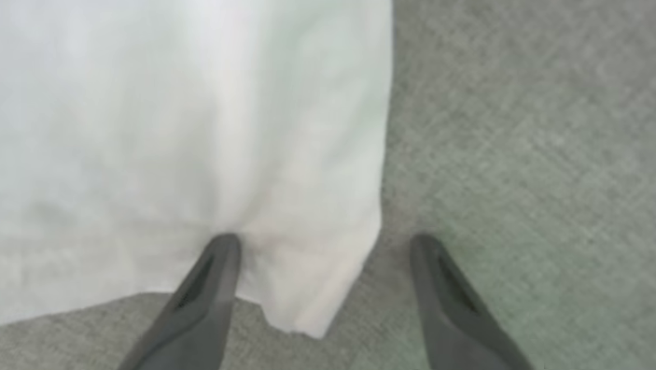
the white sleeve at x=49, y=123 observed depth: 8 centimeters
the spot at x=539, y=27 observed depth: 8 centimeters
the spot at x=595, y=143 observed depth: 9 centimeters
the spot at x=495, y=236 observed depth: 9 centimeters
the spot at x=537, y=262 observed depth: 10 centimeters
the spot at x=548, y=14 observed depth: 8 centimeters
